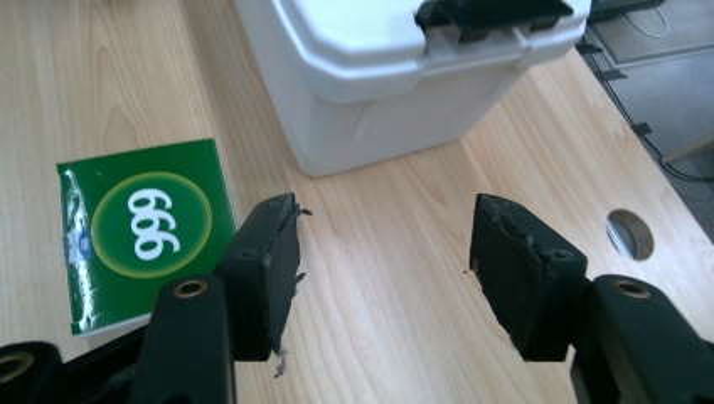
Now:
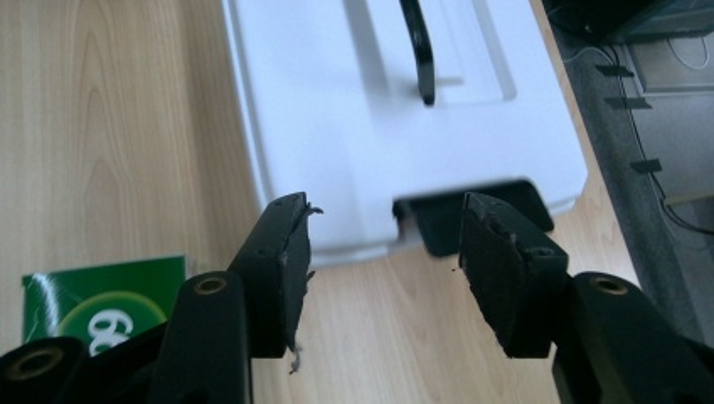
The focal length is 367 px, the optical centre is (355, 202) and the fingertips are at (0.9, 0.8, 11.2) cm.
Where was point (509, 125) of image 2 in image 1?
out of view
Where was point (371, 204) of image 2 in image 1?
[393, 14]
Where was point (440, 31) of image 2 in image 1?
out of view
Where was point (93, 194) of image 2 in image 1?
[112, 137]
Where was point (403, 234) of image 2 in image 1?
[428, 48]
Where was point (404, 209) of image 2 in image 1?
[426, 18]
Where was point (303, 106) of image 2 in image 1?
out of view
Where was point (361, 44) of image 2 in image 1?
out of view
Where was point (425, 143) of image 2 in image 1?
out of view
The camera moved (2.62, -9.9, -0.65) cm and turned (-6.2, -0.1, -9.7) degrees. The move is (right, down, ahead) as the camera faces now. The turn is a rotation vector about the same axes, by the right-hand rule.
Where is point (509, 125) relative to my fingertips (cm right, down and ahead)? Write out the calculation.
In image 1: out of view, so can't triangulate
Estimated depth ≈ 19.4 cm
Right of the camera = (x - centre x) · depth / focal length = (509 - 355) · 19.4 / 367 = 8.1 cm
Down from the camera = (y - centre y) · depth / focal length = (125 - 202) · 19.4 / 367 = -4.1 cm
From the fingertips = (right, down, depth) - fingertips = (8.1, -4.1, 19.4) - (0.9, 0.8, 11.2) = (7.2, -4.9, 8.2) cm
Is that point where the fingertips would close? no
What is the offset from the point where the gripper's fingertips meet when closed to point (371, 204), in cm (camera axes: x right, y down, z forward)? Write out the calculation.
In image 1: (393, 14)
Lens distortion: small
Without the rotation = (393, 14) rotated by (6.2, 0.1, 9.7) degrees = (433, -29)
Parallax in y = -29 - 204 = -233 px
Pixels from centre = -29 - 202 = -231 px
Depth = (focal length · move down - pixels from centre · move ahead) / parallax = (367 · (-9.9) - (-231) · (-0.65)) / (-233) = (-3633.3 - 150.15) / (-233) = -3783.45 / (-233) = 16.2 cm
Right of the camera = (x - centre x) · depth / focal length = (371 - 355) · 16.2 / 367 = 0.7 cm
Down from the camera = (y - centre y) · depth / focal length = (204 - 202) · 16.2 / 367 = 0.1 cm
From the fingertips = (right, down, depth) - fingertips = (0.7, 0.1, 16.2) - (0.9, 0.8, 11.2) = (-0.2, -0.7, 5.0) cm
Is that point where the fingertips would close? no
